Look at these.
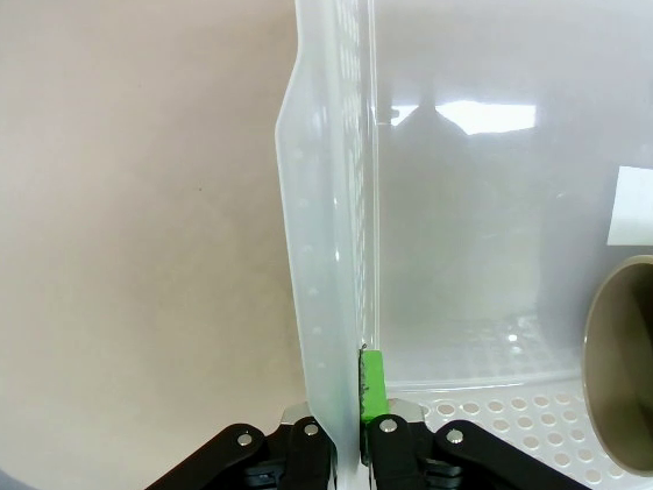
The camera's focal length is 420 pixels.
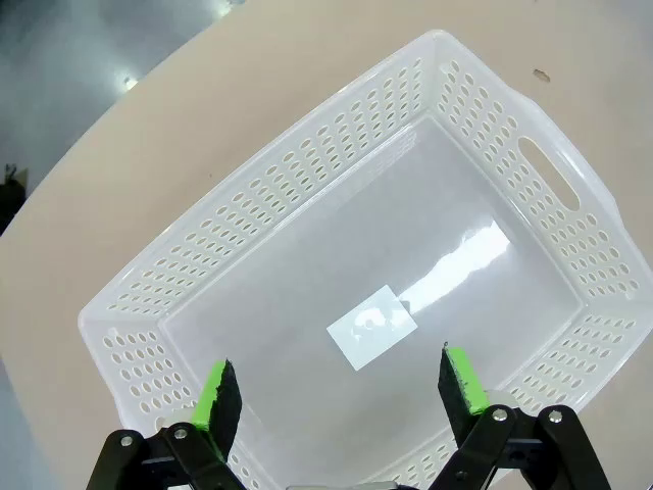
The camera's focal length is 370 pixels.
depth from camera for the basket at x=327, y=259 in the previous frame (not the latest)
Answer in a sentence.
It's roughly 3.4 inches from the lens.
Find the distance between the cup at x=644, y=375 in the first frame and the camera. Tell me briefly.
Approximately 6.3 inches.
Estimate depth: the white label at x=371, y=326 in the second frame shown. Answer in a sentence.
I'd estimate 9.4 inches.
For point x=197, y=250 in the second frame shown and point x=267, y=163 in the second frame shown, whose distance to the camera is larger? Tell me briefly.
Probably point x=197, y=250 in the second frame shown.
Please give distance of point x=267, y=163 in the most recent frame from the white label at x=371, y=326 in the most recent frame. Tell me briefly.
Straight line: 4.9 inches.
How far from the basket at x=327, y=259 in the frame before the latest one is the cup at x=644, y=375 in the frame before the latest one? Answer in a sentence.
That's roughly 7.3 inches.
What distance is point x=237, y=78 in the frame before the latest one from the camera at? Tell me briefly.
About 6.1 inches from the camera.
